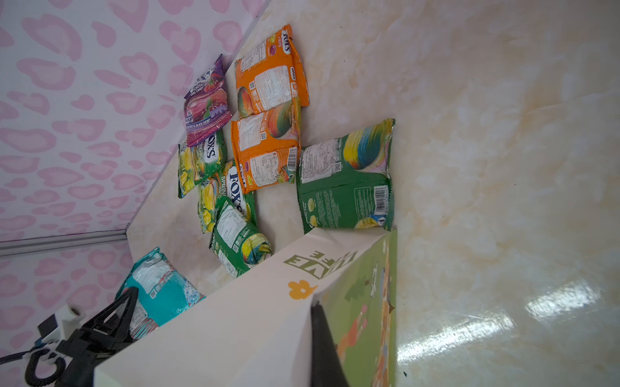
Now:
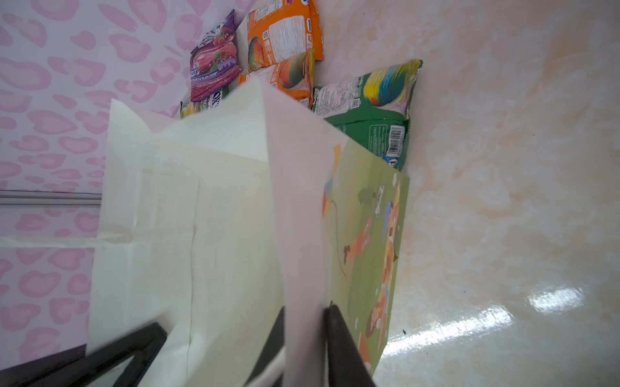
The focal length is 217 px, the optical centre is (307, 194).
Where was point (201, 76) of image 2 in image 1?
[195, 123]
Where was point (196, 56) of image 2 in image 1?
[189, 103]
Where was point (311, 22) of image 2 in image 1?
[295, 71]
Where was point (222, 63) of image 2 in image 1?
[213, 110]
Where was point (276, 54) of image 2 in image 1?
[263, 103]
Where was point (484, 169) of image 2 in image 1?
[470, 217]
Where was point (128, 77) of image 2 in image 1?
[127, 127]
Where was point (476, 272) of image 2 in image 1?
[469, 318]
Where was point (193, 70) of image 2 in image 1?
[187, 117]
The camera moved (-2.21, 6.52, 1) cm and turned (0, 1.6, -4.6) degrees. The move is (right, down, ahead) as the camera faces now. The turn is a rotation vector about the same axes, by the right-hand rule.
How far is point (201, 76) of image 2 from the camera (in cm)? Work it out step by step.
In image 1: (195, 123)
Lens distortion: small, but non-square pixels can throw off triangulation
Depth ≈ 43.9 cm
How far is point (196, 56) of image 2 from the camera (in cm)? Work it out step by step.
In image 1: (189, 103)
Lens distortion: small, but non-square pixels can throw off triangulation
Depth ≈ 45.1 cm
